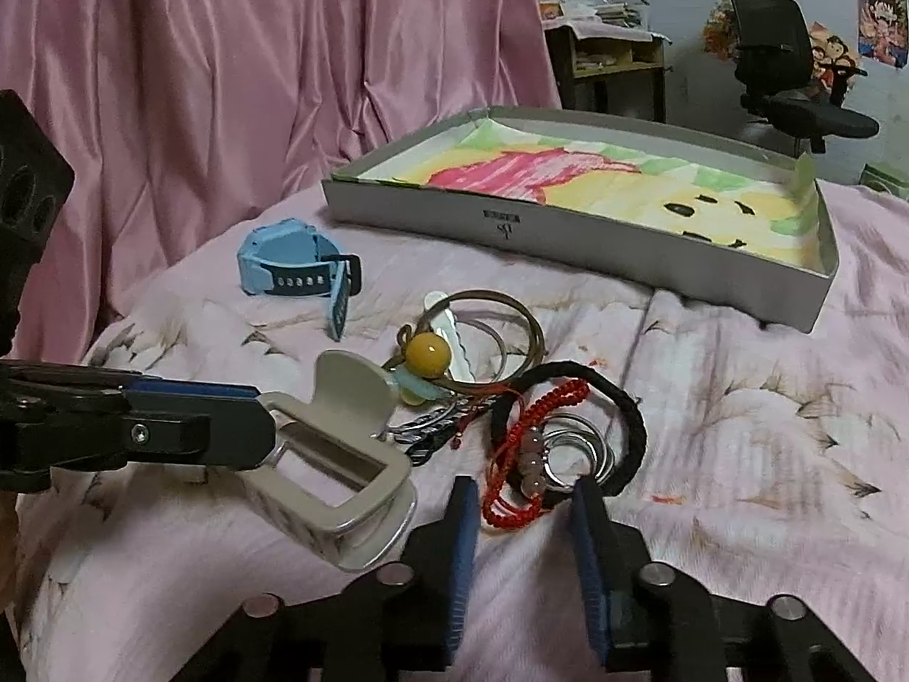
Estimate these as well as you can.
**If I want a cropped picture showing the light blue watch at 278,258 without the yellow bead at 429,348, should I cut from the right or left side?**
right

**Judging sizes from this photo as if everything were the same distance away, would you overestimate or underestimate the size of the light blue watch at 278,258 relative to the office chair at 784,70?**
overestimate

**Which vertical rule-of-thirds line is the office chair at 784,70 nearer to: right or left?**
right

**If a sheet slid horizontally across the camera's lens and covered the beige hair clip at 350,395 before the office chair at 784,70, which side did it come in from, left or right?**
left

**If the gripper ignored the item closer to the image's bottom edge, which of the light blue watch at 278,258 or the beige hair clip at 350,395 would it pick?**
the light blue watch

